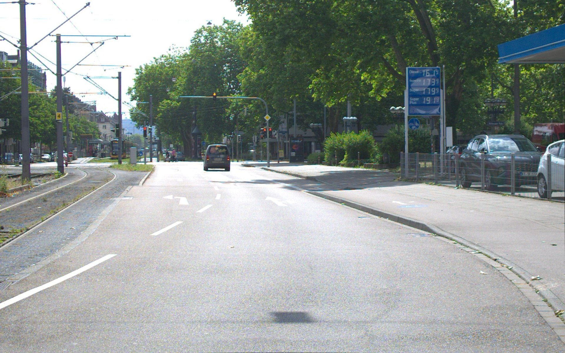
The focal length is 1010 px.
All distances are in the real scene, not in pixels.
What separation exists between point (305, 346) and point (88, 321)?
7.23 feet

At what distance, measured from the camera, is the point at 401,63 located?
5660 cm

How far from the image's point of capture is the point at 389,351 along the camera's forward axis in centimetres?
781

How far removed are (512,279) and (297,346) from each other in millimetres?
4869

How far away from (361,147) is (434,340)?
61.2m

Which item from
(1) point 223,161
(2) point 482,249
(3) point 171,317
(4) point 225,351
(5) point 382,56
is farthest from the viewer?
(1) point 223,161

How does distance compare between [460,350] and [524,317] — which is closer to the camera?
[460,350]

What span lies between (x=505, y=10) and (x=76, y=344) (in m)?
53.6

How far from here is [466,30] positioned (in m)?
51.9

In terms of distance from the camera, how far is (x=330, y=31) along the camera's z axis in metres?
52.7

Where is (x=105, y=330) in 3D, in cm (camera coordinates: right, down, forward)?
(-146, 131, 841)

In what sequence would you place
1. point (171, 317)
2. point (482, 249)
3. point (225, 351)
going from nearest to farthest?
point (225, 351) < point (171, 317) < point (482, 249)

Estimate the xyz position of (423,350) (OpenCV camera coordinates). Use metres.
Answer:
(1.12, 1.37, 7.86)

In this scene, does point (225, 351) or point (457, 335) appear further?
point (457, 335)

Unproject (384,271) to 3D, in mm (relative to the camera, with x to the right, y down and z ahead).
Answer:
(1291, 1220, 12530)

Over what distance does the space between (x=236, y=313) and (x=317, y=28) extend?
45162mm

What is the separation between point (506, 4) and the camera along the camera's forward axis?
5911cm

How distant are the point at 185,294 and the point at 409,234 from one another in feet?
27.2

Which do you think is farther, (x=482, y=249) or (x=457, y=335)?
(x=482, y=249)

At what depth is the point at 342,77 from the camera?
209ft

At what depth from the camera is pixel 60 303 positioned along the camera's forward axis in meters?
9.81

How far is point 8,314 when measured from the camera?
9.05 meters

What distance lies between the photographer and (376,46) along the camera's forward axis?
50190 mm
